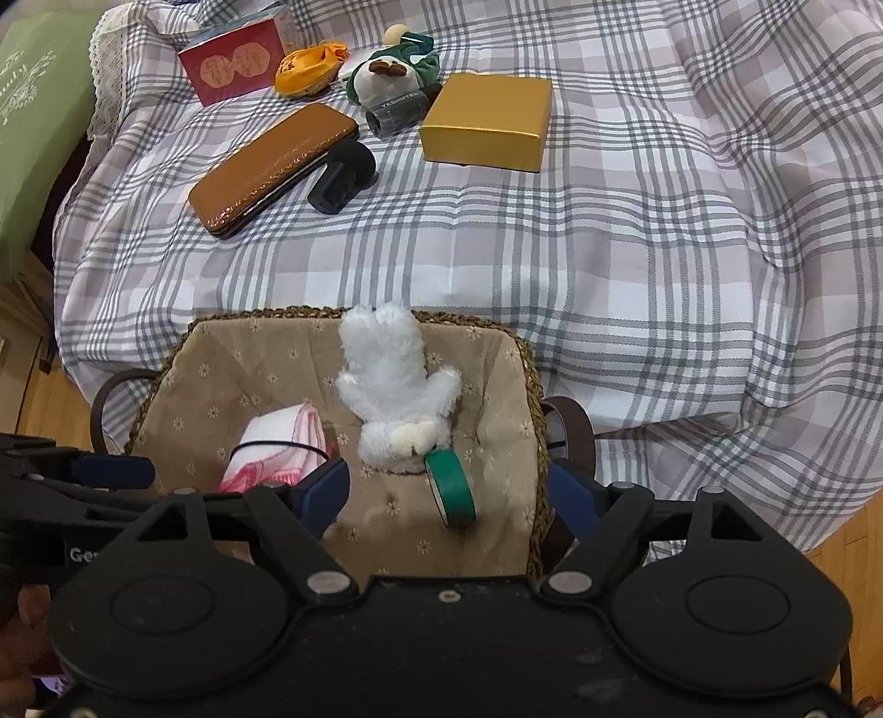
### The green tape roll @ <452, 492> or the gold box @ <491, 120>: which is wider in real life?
The gold box.

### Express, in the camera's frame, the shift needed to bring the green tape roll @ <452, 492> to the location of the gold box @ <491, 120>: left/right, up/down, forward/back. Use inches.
1.1 inches to the right / 9.4 inches up / 1.1 inches forward.

